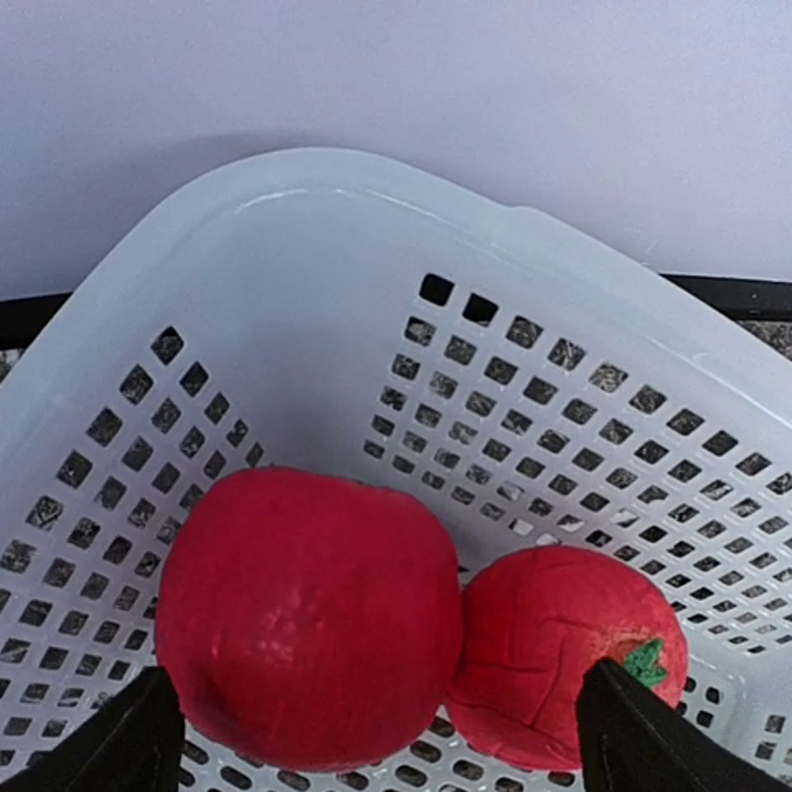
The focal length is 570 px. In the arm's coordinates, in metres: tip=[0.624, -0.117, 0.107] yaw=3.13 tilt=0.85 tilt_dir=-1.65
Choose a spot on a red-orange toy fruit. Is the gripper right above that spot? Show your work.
Red-orange toy fruit: pixel (311, 619)
Going straight down, the gripper lands at: (379, 694)
Gap right in the picture ≈ -0.012 m
Gap up in the picture ≈ 0.015 m
Picture right, in the arm's axes = (cos(yaw), sin(yaw)) = (cos(3.13), sin(3.13)) = (-1.000, 0.012)
Picture up, in the arm's axes = (-sin(yaw), cos(yaw)) = (-0.012, -1.000)
Move = gap right × picture right + gap up × picture up = -0.012 × (-1.000, 0.012) + 0.015 × (-0.012, -1.000) = (0.012, -0.015) m
Goal = tip + move = (0.624, -0.117) + (0.012, -0.015) = (0.636, -0.132) m
Distance to move = √(0.012² + (-0.015)²) = 0.019 m
Lined up (within 0.02 m)? 0.019 < 0.02, so yes
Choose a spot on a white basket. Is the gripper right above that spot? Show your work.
White basket: pixel (256, 329)
Going straight down, the gripper lands at: (379, 694)
Gap right in the picture ≈ -0.027 m
Gap up in the picture ≈ 0.079 m
Picture right, in the arm's axes = (cos(yaw), sin(yaw)) = (cos(3.13), sin(3.13)) = (-1.000, 0.012)
Picture up, in the arm's axes = (-sin(yaw), cos(yaw)) = (-0.012, -1.000)
Move = gap right × picture right + gap up × picture up = -0.027 × (-1.000, 0.012) + 0.079 × (-0.012, -1.000) = (0.026, -0.079) m
Goal = tip + move = (0.624, -0.117) + (0.026, -0.079) = (0.650, -0.196) m
Distance to move = √(0.026² + (-0.079)²) = 0.083 m
Lined up (within 0.02 m)? 0.083 ≥ 0.02, so no
